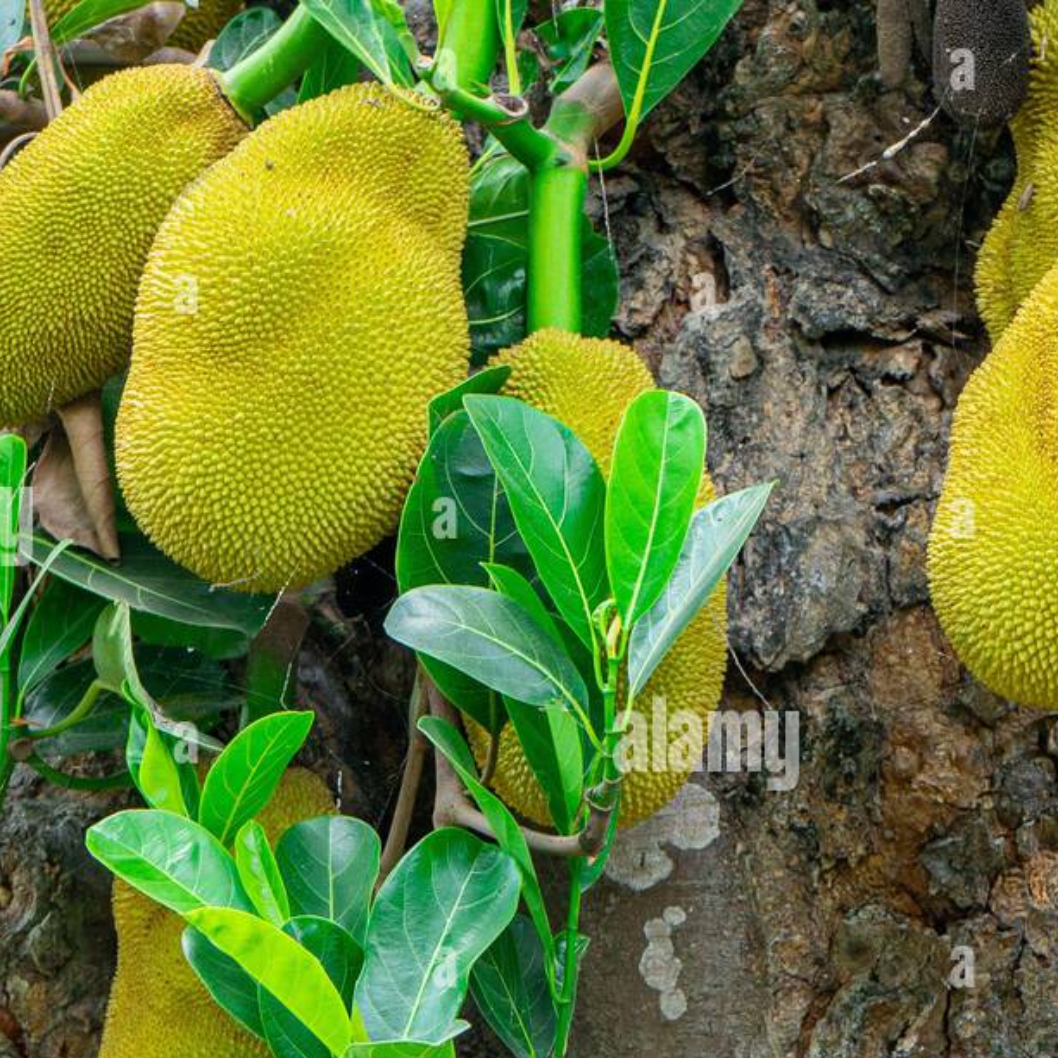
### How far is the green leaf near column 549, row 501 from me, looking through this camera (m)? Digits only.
1.856

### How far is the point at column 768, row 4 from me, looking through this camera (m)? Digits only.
2.211

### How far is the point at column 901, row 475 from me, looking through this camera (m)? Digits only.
2.165

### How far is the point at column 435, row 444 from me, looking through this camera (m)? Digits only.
1.895

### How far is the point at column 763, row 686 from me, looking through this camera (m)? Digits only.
2.117

